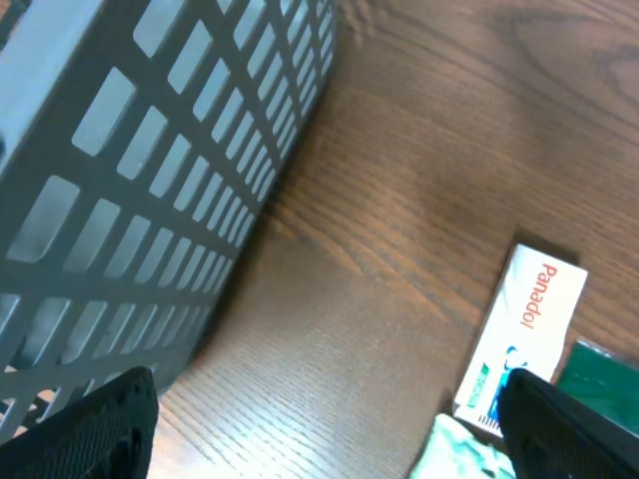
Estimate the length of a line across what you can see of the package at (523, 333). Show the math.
Real size ≈ 12.8 cm
Edges: (487, 431), (553, 257)
Size in the image = √((553 - 487)² + (431 - 257)²) = 186 px
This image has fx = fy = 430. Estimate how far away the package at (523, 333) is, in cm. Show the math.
Distance = focal length × real size / size in the image = 430 × 12.8 / 186 = 29.6 cm
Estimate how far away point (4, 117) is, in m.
0.111
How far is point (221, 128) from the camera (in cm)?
22.6
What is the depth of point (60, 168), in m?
0.127
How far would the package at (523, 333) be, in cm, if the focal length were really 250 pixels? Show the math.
Distance = focal length × real size / size in the image = 250 × 12.8 / 186 = 17.2 cm
